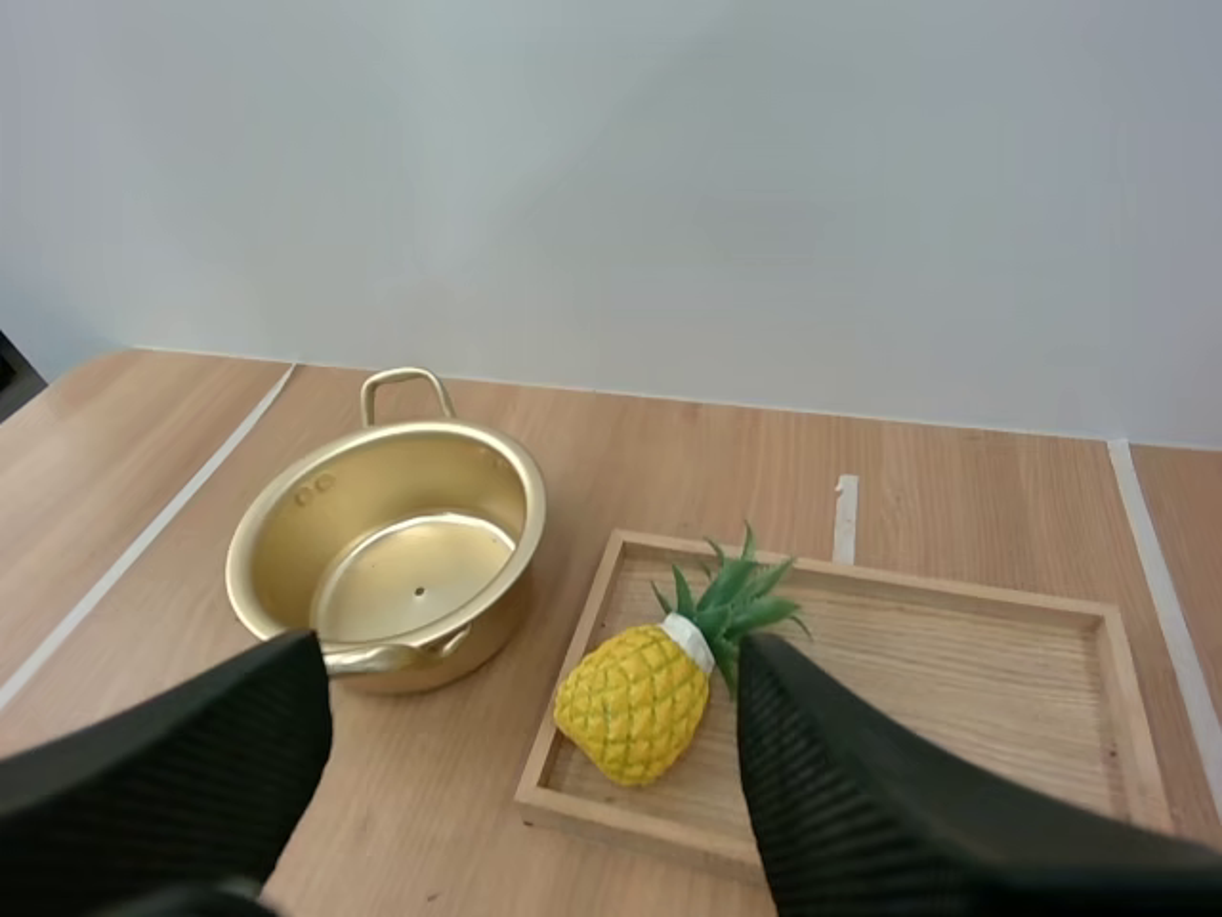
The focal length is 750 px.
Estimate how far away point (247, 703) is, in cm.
9.2
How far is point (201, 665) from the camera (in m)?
0.419
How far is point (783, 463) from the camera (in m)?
0.490
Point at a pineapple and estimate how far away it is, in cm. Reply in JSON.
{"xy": [631, 705], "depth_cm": 30.9}
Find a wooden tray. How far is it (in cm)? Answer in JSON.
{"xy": [1016, 679], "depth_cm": 35.7}
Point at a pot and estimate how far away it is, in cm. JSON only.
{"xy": [392, 543], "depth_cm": 46.4}
